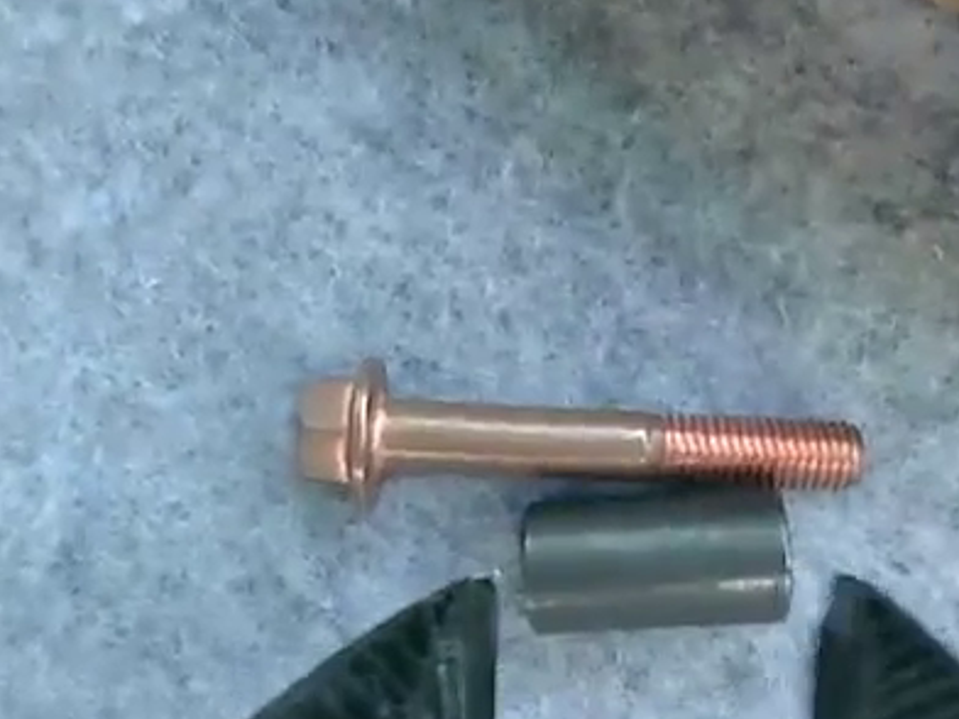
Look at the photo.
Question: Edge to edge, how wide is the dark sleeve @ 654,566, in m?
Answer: Probably around 0.018 m.

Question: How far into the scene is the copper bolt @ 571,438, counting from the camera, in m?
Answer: About 0.150 m.

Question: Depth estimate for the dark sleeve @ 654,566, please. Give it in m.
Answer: Maybe 0.149 m.

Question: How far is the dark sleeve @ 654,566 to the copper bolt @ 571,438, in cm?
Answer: About 2.1 cm, straight-line.

